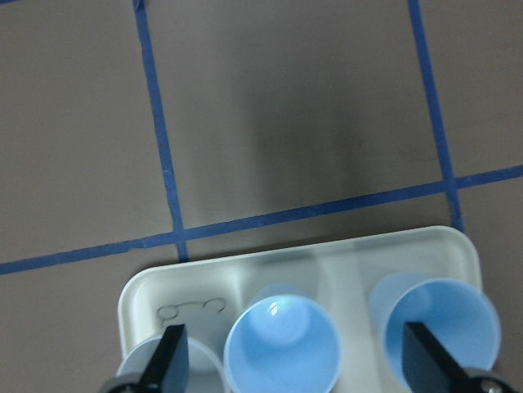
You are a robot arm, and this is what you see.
Compute the distance along the gripper's forward axis from the finger tips to the IKEA cup near x=282, y=344.
13.5 cm
Which direction along the image's vertical axis must the gripper shift to point at the IKEA cup near x=282, y=344?
Down
